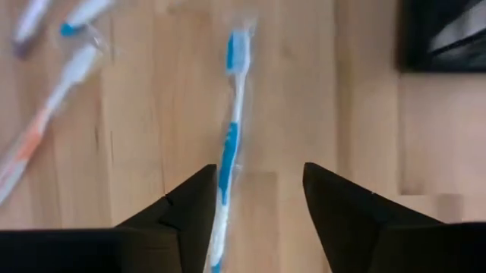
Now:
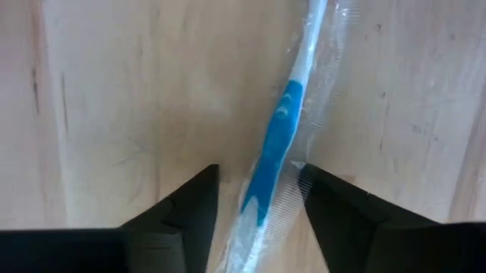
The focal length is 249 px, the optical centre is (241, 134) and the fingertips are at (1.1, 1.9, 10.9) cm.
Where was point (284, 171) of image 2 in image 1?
[233, 171]
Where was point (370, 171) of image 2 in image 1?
[284, 166]
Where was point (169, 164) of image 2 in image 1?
[170, 174]
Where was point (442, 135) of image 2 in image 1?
[313, 138]
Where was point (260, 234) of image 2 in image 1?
[225, 209]
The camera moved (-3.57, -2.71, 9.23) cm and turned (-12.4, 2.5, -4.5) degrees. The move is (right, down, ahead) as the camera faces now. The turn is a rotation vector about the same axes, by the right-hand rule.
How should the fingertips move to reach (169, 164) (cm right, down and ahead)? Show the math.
Match in image 1: (170, 174)
Lens distortion: small
With the camera's turn undone = (170, 174) rotated by (12.4, -2.5, 4.5) degrees = (158, 114)
Shift in y = 114 − 164 = -50 px
Pixels from centre = 114 − 134 = -20 px
Depth = (focal length × move down − pixels from centre × move ahead) ÷ shift = (249 × (-2.71) − (-20) × 9.23) ÷ (-50) = (-674.79 − (-184.6)) ÷ (-50) = -490.19 ÷ (-50) = 9.8 cm
Right of the camera = (x − centre x) × depth ÷ focal length = (169 − 241) × 9.8 ÷ 249 = -2.8 cm
Down from the camera = (y − centre y) × depth ÷ focal length = (164 − 134) × 9.8 ÷ 249 = 1.2 cm
From the fingertips = (right, down, depth) − fingertips = (-2.8, 1.2, 9.8) − (1.1, 1.9, 10.9) = (-3.9, -0.7, -1.1) cm
Between the fingers? maybe
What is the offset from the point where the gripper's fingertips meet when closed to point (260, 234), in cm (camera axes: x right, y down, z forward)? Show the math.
Match in image 1: (225, 209)
Lens distortion: small
With the camera's turn undone = (225, 209) rotated by (12.4, -2.5, 4.5) degrees = (211, 151)
Shift in y = 151 − 234 = -83 px
Pixels from centre = 151 − 134 = 17 px
Depth = (focal length × move down − pixels from centre × move ahead) ÷ shift = (249 × (-2.71) − 17 × 9.23) ÷ (-83) = (-674.79 − 156.91) ÷ (-83) = -831.7 ÷ (-83) = 10.0 cm
Right of the camera = (x − centre x) × depth ÷ focal length = (260 − 241) × 10.0 ÷ 249 = 0.8 cm
Down from the camera = (y − centre y) × depth ÷ focal length = (234 − 134) × 10.0 ÷ 249 = 4.0 cm
From the fingertips = (right, down, depth) − fingertips = (0.8, 4.0, 10.0) − (1.1, 1.9, 10.9) = (-0.3, 2.1, -0.9) cm
Between the fingers? maybe
